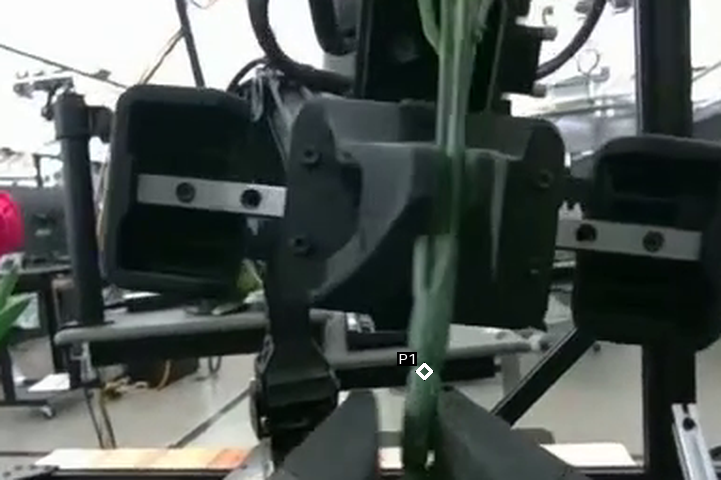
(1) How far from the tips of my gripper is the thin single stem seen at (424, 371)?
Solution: 1.2 centimetres
